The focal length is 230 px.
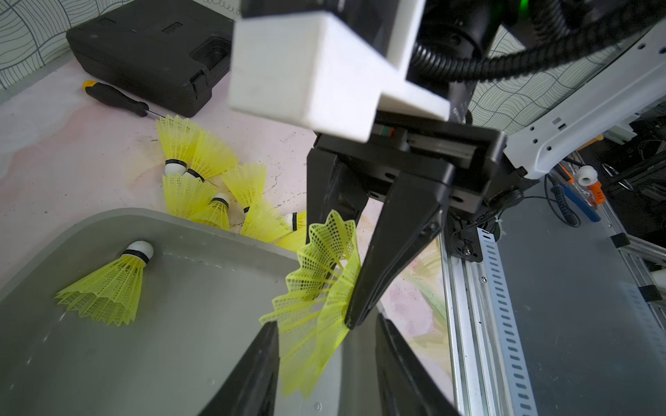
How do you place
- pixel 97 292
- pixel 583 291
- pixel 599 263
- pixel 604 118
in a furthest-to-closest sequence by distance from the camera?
pixel 599 263 > pixel 583 291 > pixel 604 118 > pixel 97 292

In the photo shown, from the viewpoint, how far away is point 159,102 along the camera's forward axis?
0.385 meters

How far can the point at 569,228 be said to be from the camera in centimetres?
56.7

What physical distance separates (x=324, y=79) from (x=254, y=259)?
274 mm

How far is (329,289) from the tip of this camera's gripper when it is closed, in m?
0.027

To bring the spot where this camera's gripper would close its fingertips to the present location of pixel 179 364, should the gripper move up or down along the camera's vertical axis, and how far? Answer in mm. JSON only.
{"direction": "down", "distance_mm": 108}

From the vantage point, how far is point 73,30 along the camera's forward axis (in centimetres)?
34.0

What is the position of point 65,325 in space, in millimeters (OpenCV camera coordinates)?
(-260, 114, 231)

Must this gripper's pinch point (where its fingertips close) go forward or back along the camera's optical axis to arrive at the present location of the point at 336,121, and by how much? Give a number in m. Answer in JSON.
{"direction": "back", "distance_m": 0.043}

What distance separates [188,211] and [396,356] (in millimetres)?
297

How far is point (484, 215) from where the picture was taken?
39.8cm

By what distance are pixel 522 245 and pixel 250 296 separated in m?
0.546

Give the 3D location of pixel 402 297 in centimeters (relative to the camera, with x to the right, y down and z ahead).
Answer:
(11.5, 13.7, 35.9)

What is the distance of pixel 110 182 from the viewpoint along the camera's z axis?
1.031ft

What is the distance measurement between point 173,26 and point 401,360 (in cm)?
56.1

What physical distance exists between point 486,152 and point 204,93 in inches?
17.34

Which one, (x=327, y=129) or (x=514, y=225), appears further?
(x=514, y=225)

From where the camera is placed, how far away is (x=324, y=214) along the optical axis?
5.02 inches

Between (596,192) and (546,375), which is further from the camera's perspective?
(596,192)

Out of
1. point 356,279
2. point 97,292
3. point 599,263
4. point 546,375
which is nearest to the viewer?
point 356,279

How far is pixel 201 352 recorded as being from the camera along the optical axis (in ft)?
0.831

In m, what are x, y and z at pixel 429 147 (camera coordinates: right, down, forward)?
(0.048, -0.024, 0.109)

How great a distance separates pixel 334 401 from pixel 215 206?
0.264 metres

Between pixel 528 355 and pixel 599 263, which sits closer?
pixel 528 355

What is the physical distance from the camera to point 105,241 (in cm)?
24.9

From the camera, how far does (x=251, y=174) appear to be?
1.064ft

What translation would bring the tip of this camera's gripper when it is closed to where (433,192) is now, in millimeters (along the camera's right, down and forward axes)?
(44, -54, 3)
